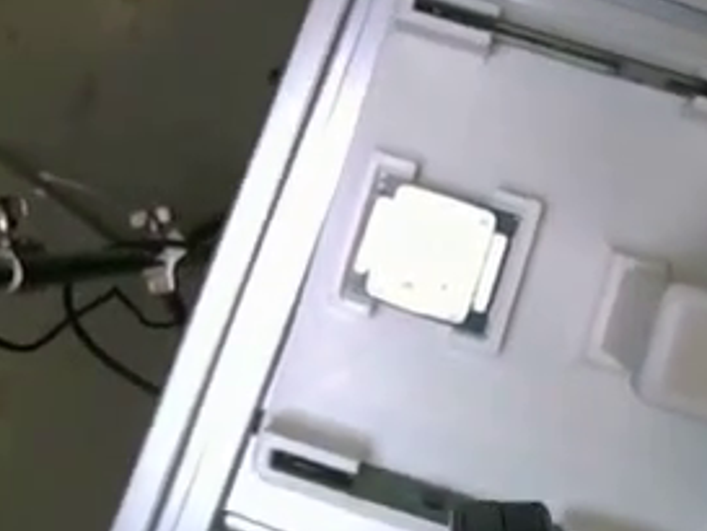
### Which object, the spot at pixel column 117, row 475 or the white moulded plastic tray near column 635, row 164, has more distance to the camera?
spot at pixel column 117, row 475

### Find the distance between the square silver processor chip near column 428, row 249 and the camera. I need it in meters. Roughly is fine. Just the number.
0.4

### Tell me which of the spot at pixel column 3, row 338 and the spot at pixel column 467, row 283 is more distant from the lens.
spot at pixel column 3, row 338

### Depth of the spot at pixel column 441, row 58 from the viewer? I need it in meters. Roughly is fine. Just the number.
0.4

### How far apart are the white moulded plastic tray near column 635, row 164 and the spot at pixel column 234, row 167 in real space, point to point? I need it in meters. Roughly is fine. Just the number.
0.9

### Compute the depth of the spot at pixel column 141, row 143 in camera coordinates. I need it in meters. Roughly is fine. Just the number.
1.3

